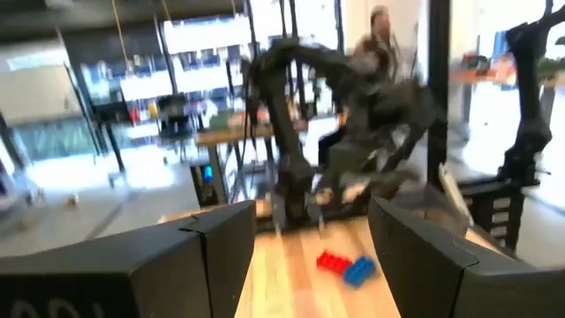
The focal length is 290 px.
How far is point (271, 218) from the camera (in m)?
0.75
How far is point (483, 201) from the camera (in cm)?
73.6
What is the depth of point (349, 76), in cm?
45.5
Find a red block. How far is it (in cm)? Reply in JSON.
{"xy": [332, 263], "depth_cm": 55.8}
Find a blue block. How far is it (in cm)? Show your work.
Pixel: (362, 269)
Edge pixels: (346, 283), (372, 260)
Apparent span = sqrt((372 - 346)**2 + (283 - 260)**2) = 35 px
Real span ~ 6.7 cm
Distance from the camera = focal length * real span / apparent span = 290 * 6.7 / 35 = 55.5 cm
